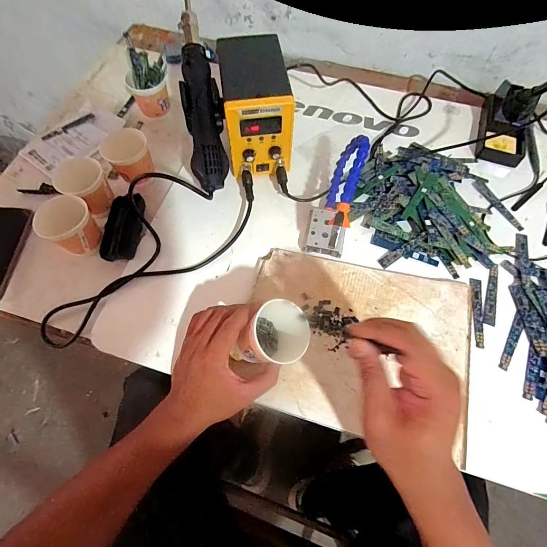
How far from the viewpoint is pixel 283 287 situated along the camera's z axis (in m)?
0.446

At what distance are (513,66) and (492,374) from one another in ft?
1.975

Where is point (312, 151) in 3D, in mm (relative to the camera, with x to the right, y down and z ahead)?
(69, -216, 569)

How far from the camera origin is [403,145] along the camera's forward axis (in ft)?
1.889

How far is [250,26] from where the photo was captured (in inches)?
27.16

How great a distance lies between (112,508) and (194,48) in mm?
556

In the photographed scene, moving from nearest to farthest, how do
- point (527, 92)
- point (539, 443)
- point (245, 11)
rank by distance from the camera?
point (539, 443) → point (527, 92) → point (245, 11)

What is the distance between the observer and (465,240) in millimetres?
474

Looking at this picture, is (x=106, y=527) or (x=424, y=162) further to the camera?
(x=424, y=162)

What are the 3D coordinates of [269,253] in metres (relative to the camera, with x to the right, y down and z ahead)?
(-0.007, -0.030, 0.478)

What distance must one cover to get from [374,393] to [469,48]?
710 mm

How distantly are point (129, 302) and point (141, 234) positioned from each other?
10.8 cm

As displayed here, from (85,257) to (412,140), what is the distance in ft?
1.920

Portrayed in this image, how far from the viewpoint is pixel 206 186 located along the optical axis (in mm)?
453

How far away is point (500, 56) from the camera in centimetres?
61.5

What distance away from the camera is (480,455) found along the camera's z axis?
0.366 meters

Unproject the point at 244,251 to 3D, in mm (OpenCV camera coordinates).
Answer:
(-43, -34, 484)

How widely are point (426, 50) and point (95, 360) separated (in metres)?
1.292

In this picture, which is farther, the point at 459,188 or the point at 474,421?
the point at 459,188

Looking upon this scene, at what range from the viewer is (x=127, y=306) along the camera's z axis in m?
0.440

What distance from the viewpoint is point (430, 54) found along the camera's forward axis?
64.8 cm

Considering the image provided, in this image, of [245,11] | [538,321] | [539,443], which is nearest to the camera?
[539,443]

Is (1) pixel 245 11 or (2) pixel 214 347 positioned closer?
(2) pixel 214 347
